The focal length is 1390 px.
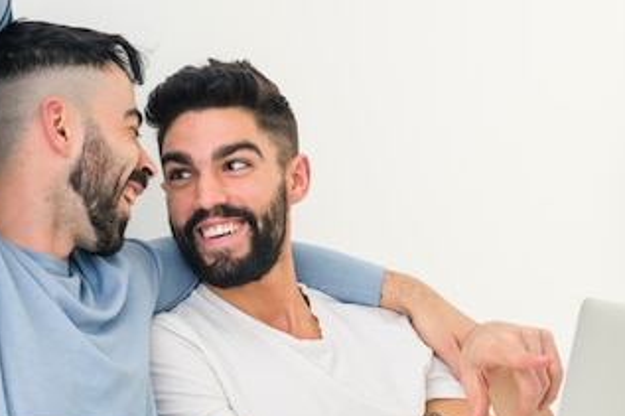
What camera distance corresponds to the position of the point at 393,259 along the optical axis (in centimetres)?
234

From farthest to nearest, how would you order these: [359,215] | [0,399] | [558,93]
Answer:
[558,93], [359,215], [0,399]

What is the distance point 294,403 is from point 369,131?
2.35ft

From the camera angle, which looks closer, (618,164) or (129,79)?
(129,79)

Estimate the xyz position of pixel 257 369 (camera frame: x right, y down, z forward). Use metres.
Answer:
(-0.07, 0.20, 1.70)

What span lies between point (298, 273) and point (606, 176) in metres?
1.18

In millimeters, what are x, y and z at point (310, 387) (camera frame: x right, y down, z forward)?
(-2, 221, 1710)

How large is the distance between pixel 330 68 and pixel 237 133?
49 centimetres

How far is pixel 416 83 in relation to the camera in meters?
2.40

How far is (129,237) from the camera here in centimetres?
184

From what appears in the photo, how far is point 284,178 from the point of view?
1838mm

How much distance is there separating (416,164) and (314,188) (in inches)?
10.8

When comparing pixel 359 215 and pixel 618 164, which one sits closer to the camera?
pixel 359 215

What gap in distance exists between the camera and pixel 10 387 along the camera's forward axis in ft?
4.51

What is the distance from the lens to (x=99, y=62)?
158cm

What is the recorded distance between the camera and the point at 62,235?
1517 mm

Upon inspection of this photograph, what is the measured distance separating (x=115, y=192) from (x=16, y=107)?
144mm

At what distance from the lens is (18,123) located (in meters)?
1.51

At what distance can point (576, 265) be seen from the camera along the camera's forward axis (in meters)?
2.79

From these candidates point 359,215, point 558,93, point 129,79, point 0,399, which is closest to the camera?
point 0,399

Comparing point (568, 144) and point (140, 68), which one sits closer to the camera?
point (140, 68)

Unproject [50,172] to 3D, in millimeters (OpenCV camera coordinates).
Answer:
(-287, -39, 1510)

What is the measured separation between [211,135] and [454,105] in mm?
822
